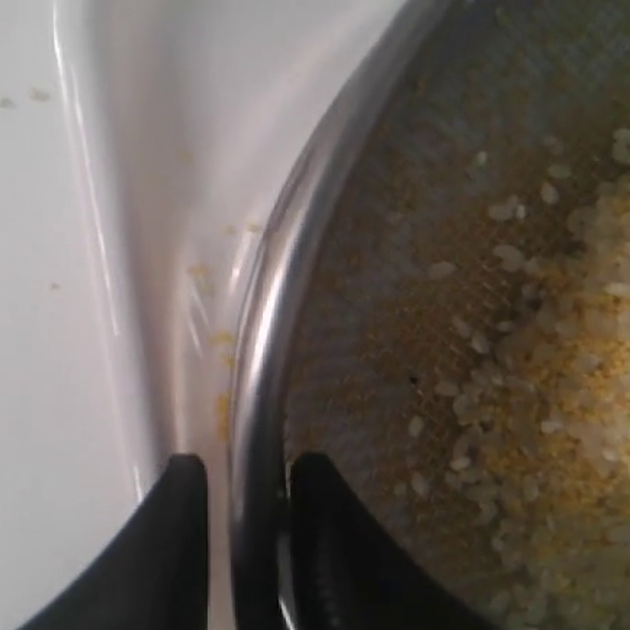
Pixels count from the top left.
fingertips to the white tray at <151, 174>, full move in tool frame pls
17 millimetres left; 50 millimetres up; 29 millimetres forward
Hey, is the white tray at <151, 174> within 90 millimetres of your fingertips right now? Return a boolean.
True
